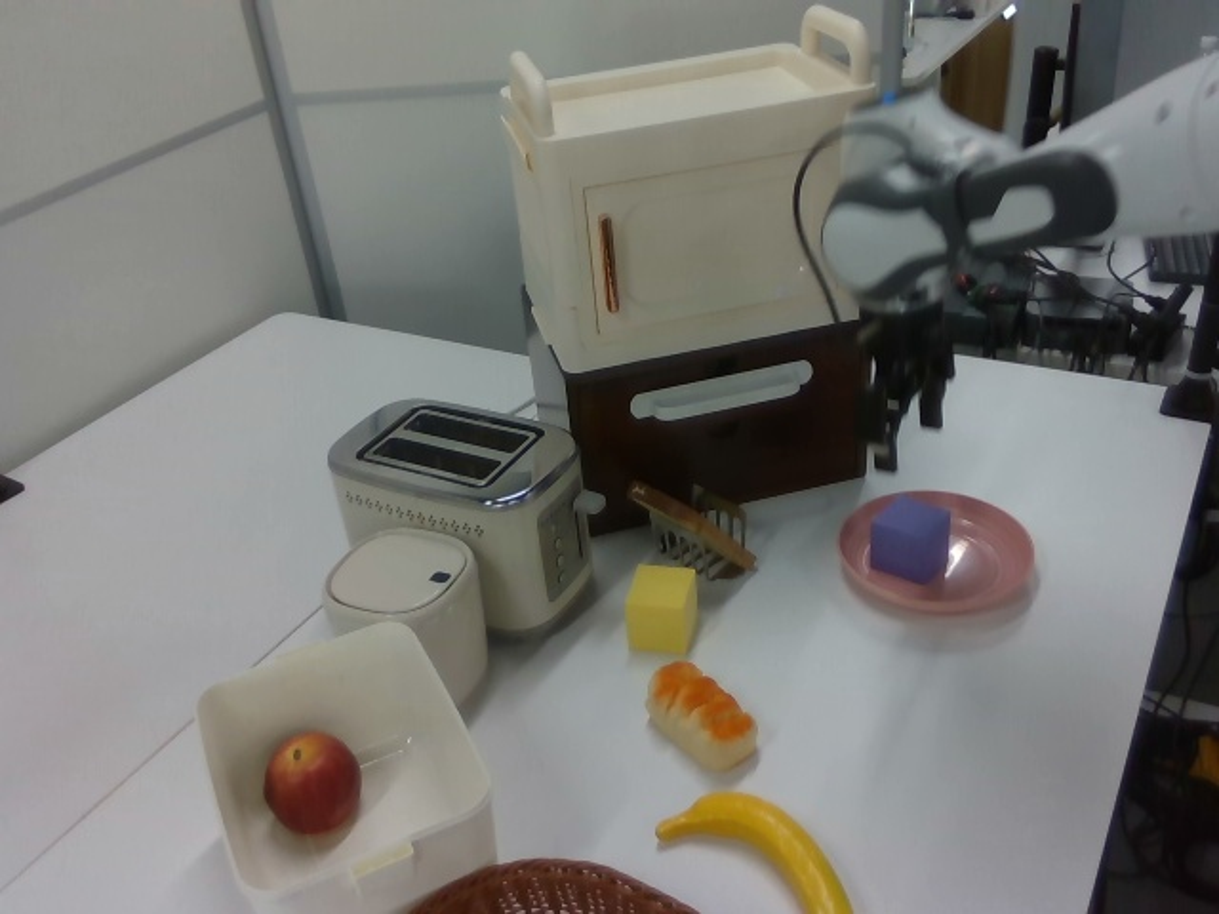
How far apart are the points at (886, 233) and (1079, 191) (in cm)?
15.6
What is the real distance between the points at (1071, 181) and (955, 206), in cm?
8.9
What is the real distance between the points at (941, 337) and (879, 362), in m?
0.060
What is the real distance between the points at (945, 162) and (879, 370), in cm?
23.1
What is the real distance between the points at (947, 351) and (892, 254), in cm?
29.9
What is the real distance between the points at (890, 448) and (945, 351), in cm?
11.9
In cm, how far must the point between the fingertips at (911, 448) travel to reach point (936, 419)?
4.4
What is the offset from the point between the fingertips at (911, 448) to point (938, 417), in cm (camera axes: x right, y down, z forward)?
3.0, -3.0, 1.4
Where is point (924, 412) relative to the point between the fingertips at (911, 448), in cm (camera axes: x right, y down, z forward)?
1.9, -3.6, 2.2
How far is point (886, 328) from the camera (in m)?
1.047
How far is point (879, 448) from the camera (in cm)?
109.4
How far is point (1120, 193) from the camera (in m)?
0.723
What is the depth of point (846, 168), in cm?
99.2
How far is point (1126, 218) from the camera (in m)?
0.731
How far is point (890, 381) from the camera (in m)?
1.067
